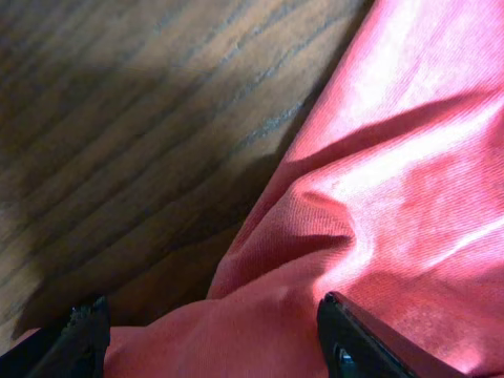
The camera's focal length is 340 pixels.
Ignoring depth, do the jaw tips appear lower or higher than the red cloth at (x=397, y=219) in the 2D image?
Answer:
lower
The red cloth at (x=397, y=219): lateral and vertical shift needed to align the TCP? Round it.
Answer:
6 cm to the right, 1 cm up
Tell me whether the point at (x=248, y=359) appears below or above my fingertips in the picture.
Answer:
below
